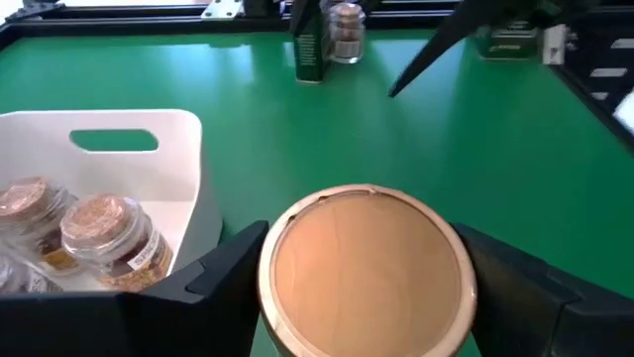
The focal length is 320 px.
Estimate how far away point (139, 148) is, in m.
0.296
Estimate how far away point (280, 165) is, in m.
0.274
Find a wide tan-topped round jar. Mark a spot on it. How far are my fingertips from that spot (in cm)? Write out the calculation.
Where the fingertips would meet: pixel (349, 238), depth ≈ 11.0 cm
Wide tan-topped round jar: pixel (367, 267), depth ≈ 8.6 cm
Forward = object depth − fingertip depth = 8.6 − 11.0 = -2.4 cm
Right of the fingertips ≈ 0.3 cm
Down from the fingertips ≈ 0.4 cm
Distance = √(forward² + right² + down²) = √((-2.4)² + 0.3² + 0.4²) = 2.5 cm
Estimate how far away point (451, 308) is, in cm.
7.8
